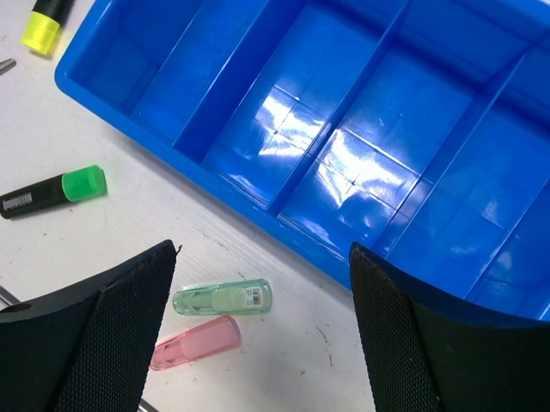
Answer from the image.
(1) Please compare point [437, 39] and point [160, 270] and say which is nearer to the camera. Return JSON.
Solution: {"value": "point [160, 270]"}
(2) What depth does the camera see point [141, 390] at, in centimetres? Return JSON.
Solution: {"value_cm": 11.3}
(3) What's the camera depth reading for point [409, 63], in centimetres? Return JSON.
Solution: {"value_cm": 27.3}
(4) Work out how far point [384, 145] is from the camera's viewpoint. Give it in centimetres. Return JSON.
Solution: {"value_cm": 27.4}
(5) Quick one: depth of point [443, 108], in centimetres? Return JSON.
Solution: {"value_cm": 26.8}
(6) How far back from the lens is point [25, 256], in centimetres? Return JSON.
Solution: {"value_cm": 31.9}
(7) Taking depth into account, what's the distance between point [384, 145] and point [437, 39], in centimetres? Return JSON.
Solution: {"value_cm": 8.4}
